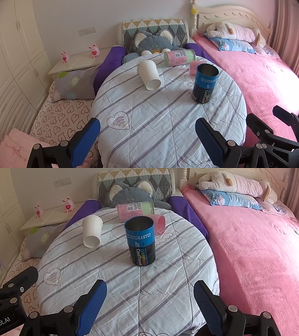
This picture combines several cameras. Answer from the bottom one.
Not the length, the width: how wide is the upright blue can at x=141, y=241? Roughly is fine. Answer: Around 6 cm.
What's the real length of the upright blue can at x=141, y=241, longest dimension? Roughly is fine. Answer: Around 12 cm.
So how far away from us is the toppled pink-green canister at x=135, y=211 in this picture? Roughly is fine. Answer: Around 47 cm.
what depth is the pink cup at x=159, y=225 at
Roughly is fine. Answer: Around 43 cm.
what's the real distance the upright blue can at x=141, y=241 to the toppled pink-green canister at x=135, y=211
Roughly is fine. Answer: Around 22 cm.
